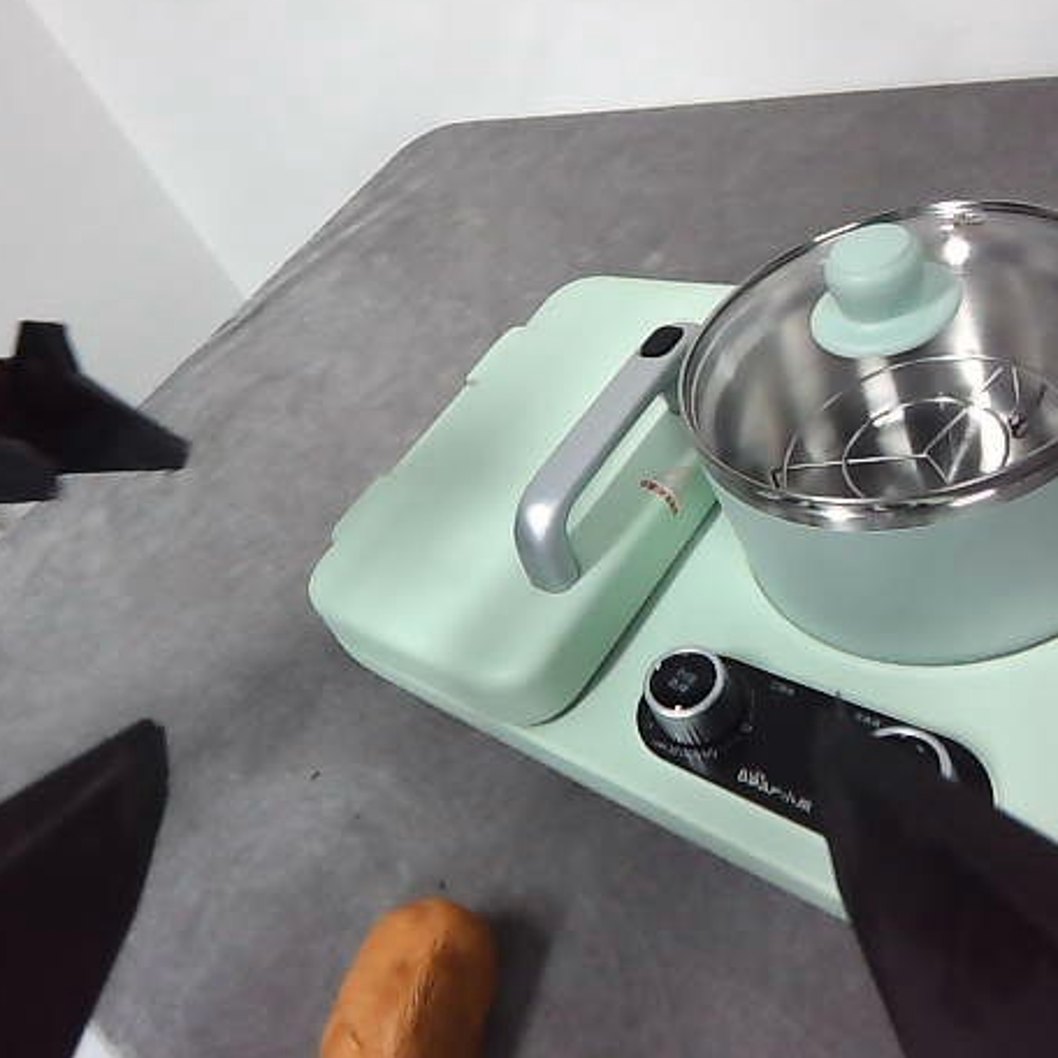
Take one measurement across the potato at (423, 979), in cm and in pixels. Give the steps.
True size ≈ 6.1 cm
Endpoints: (344, 979), (497, 979)
Size in the image = 497 − 344 = 153 px
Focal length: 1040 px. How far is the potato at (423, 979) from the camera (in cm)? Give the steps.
Depth = focal length × true size ÷ size in the image = 1040 × 6.1 ÷ 153 = 41.5 cm
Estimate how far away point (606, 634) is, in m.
0.442
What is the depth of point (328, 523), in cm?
70.7
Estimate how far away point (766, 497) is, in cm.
35.7
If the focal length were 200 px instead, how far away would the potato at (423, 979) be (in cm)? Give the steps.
Depth = focal length × true size ÷ size in the image = 200 × 6.1 ÷ 153 = 8.0 cm
